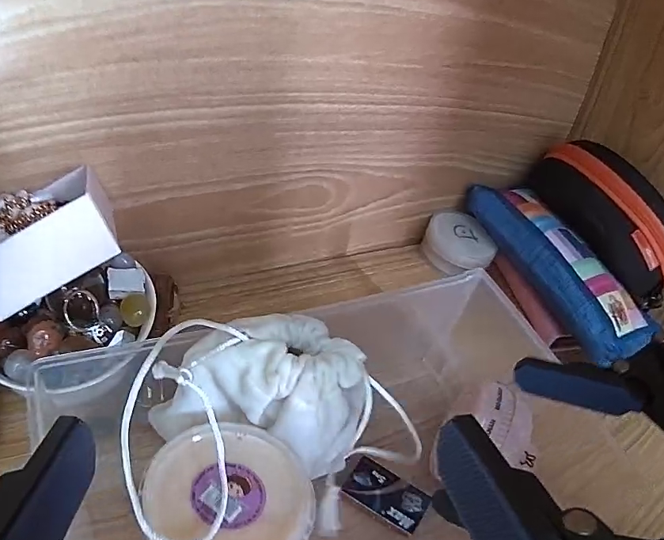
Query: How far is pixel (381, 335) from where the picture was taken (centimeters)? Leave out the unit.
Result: 28.1
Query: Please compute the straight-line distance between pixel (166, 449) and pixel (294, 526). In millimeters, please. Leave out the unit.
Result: 58
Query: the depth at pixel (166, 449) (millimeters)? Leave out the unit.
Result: 173
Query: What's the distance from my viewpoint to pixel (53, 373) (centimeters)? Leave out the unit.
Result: 18.4
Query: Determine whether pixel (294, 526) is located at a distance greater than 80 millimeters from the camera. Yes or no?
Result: yes
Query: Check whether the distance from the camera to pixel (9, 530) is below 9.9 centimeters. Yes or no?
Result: yes
